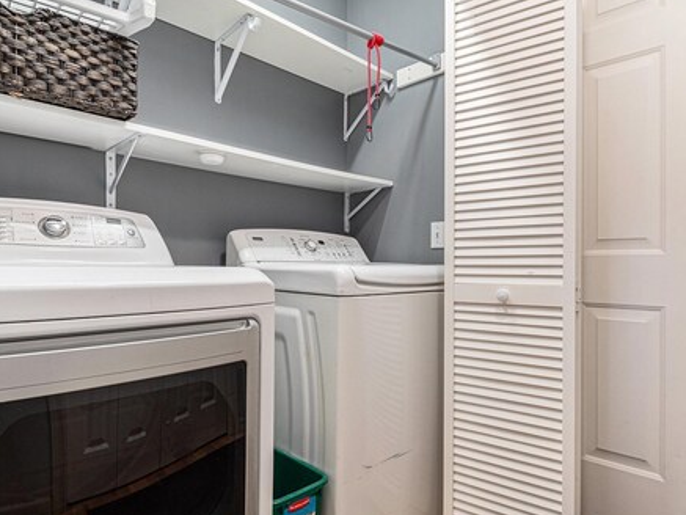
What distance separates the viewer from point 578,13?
1350 mm

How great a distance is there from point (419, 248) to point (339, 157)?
25.9 inches

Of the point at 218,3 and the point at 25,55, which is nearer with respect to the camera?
the point at 25,55

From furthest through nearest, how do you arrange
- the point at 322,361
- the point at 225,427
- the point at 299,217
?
the point at 299,217
the point at 322,361
the point at 225,427

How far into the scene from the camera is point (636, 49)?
1.65m

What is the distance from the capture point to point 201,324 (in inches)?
39.4

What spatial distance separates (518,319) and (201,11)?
58.5 inches

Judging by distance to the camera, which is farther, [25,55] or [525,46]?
[525,46]

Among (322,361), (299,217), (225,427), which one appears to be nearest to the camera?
(225,427)

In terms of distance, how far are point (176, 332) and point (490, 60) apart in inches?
50.6

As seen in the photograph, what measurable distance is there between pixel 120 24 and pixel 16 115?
1.20ft

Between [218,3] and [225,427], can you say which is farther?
[218,3]

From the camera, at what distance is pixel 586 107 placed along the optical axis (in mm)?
1752

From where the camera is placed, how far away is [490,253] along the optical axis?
1509 mm

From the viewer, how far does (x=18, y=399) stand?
0.76 meters

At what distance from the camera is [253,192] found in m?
1.99

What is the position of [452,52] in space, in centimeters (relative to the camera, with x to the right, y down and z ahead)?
(38, -71, 162)

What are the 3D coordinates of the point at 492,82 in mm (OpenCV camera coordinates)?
(489, -571, 1522)

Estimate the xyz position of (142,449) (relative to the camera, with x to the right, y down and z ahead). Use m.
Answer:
(-0.40, 0.39, 0.92)

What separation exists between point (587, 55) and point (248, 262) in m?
1.50

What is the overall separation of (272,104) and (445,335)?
49.1 inches

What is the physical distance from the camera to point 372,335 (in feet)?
4.65

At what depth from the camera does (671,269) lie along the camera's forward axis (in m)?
1.54
